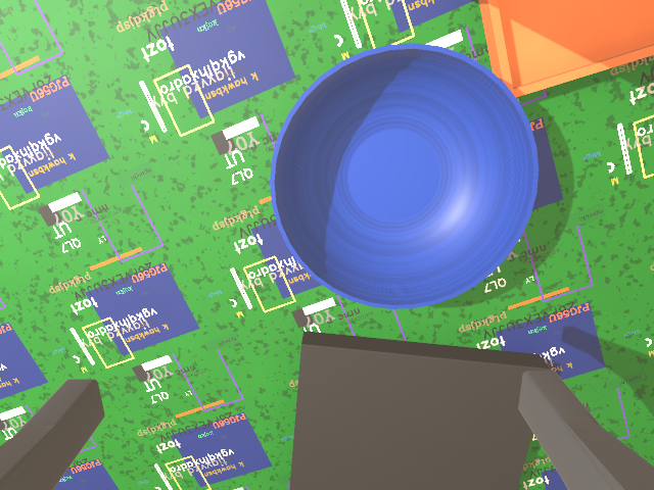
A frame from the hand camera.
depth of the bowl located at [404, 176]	33 cm.
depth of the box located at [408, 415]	37 cm.
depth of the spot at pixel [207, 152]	34 cm.
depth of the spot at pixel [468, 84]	28 cm.
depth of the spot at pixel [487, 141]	31 cm.
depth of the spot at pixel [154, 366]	39 cm.
